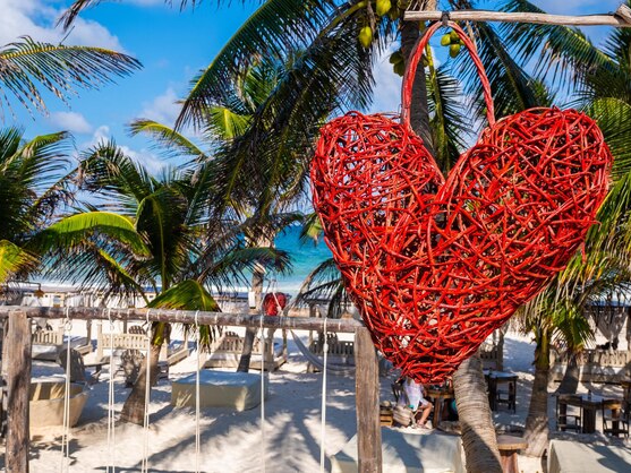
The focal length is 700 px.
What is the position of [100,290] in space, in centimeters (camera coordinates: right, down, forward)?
(-307, 77, 991)

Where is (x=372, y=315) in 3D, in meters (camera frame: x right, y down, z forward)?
(0.13, 0.18, 1.55)

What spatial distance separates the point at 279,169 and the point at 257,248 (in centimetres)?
332

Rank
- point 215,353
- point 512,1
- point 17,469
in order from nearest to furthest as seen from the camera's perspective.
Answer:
point 17,469, point 512,1, point 215,353

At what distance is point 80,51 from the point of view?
6457 mm

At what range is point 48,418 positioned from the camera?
1046 centimetres

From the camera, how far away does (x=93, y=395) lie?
13.6 metres

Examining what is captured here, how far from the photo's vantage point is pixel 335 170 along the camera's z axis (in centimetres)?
164

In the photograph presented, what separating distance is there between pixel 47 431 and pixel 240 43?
6.94m

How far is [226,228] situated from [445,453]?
15.4ft

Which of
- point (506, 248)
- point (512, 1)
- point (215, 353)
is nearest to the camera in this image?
point (506, 248)

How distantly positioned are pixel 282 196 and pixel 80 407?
15.4 ft

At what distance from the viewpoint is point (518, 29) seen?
260 inches

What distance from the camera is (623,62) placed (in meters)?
6.34

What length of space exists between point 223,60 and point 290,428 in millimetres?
6665

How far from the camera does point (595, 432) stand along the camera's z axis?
37.4 ft

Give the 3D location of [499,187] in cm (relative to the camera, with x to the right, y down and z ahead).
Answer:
(40, -11, 152)

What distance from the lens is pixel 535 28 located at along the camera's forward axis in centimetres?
659

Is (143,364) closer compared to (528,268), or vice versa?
(528,268)

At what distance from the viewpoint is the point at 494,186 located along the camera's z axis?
1.52m

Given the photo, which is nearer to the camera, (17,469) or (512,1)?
(17,469)

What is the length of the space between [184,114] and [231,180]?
830 millimetres

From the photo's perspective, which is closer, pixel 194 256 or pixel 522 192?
pixel 522 192
